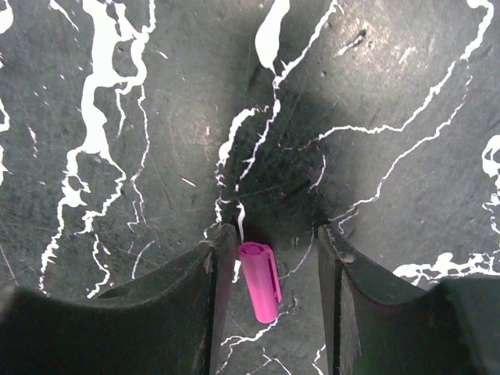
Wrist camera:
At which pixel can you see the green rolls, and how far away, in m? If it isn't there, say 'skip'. skip
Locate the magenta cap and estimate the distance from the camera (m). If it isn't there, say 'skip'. (x=259, y=282), 0.15 m
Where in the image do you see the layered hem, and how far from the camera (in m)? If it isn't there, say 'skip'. skip
